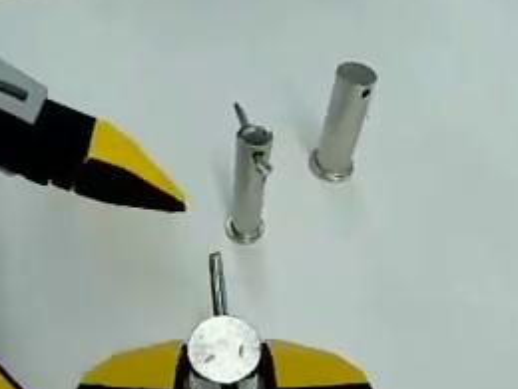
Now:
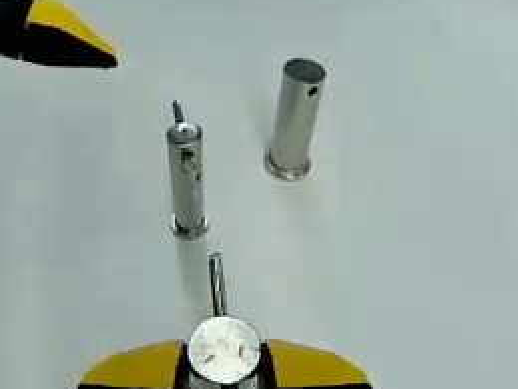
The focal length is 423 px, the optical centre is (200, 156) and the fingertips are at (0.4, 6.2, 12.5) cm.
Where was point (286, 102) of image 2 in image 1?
[338, 104]
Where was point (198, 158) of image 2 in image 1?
[267, 159]
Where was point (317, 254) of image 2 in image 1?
[369, 252]
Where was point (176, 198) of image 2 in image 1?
[235, 201]
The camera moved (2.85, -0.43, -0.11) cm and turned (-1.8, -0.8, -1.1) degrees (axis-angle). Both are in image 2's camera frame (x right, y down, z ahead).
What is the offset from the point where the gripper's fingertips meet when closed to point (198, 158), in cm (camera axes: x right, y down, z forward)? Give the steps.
Same point in image 1: (267, 159)
Lens distortion: small
Corrected for the turn = (267, 159) rotated by (1.8, 0.8, 1.1) degrees = (273, 147)
Disparity in x = 273 - 198 = 75 px
Pixels from centre = 273 - 200 = 73 px
Depth = (focal length · move right - pixels from centre · move ahead) / disparity = (423 · 2.85 - 73 · (-0.11)) / 75 = (1205.55 - (-8.03)) / 75 = 1213.58 / 75 = 16.2 cm
Right of the camera = (x - centre x) · depth / focal length = (198 - 200) · 16.2 / 423 = -0.1 cm
Down from the camera = (y - centre y) · depth / focal length = (158 - 156) · 16.2 / 423 = 0.1 cm
Offset = (right, down, depth) - fingertips = (-0.1, 0.1, 16.2) - (0.4, 6.2, 12.5) = (-0.5, -6.1, 3.7) cm
Between the fingers? no
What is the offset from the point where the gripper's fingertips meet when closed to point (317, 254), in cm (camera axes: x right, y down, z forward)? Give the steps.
Same point in image 1: (369, 252)
Lens distortion: too large to triangulate
Depth by eye ≈ 19.2 cm
Right of the camera ≈ 5.6 cm
Down from the camera ≈ 4.6 cm
Offset = (right, down, depth) - fingertips = (5.6, 4.6, 19.2) - (0.4, 6.2, 12.5) = (5.2, -1.6, 6.7) cm
Between the fingers? no
